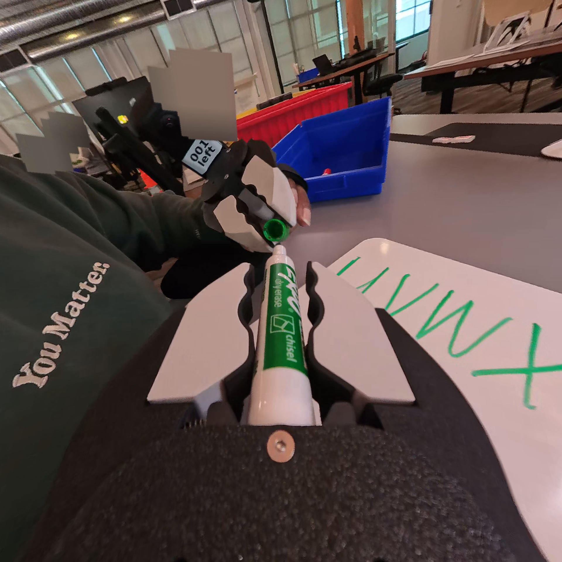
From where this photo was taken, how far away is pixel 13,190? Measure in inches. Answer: Close to 9.4 inches.
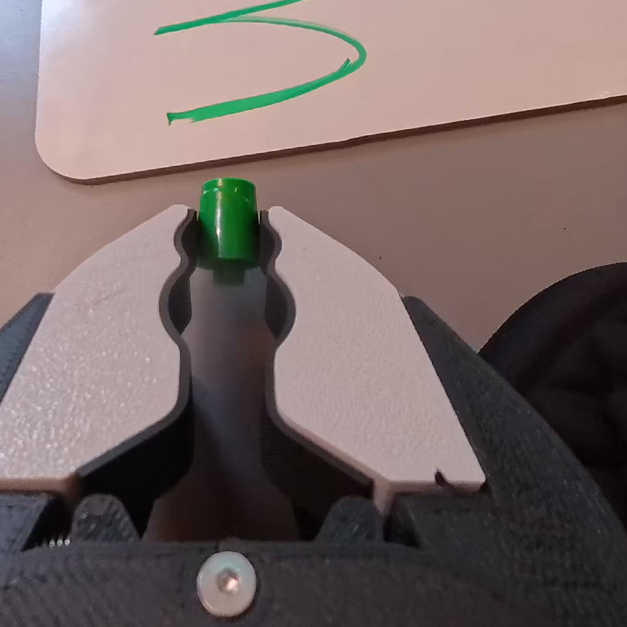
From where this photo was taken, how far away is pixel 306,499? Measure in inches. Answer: Close to 3.1 inches.
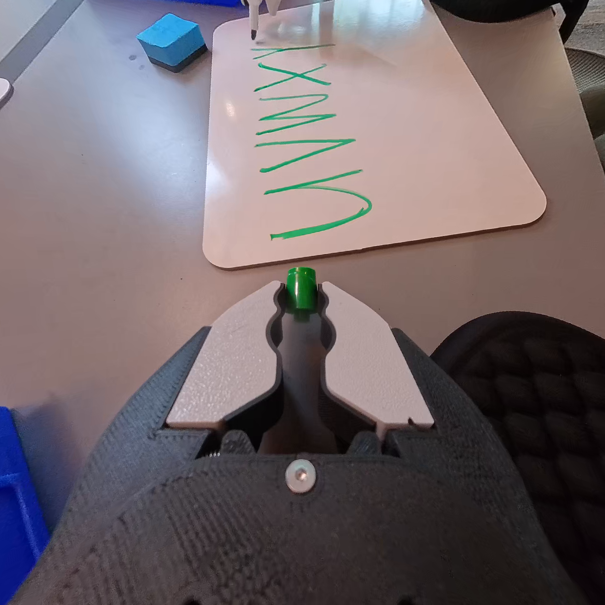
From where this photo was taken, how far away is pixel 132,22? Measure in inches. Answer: Close to 12.5 inches.
